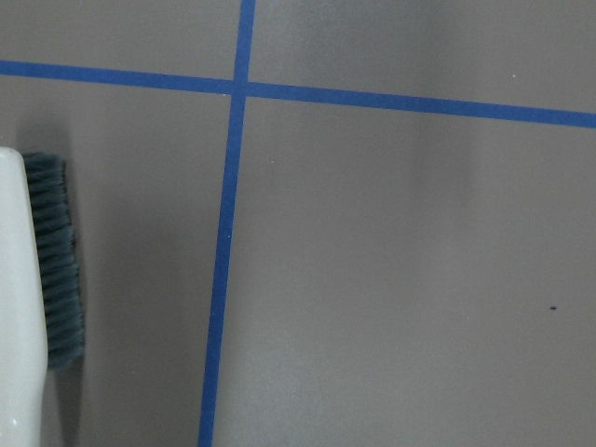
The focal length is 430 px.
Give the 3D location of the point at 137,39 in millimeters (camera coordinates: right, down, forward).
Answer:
(-112, -127, 298)

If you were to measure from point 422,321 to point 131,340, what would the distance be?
203 millimetres

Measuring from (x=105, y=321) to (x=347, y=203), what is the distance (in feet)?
0.618

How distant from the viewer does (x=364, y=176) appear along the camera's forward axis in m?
0.298

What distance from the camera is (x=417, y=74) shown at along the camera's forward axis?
296mm

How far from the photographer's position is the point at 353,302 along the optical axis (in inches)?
11.78

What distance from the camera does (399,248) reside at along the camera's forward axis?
0.298 m

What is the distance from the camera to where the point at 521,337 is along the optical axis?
298 millimetres

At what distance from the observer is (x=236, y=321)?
11.82 inches

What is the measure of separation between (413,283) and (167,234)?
0.175 metres

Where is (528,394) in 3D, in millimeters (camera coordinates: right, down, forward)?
(159, 120, 298)

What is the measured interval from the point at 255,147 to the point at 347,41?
9.7 cm

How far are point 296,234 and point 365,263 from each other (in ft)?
0.170

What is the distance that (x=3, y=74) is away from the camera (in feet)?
0.984

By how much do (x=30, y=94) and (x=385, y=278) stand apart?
10.98 inches

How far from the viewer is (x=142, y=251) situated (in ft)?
0.986

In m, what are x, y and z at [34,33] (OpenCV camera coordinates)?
(-0.184, -0.131, 0.299)

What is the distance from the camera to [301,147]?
0.298m
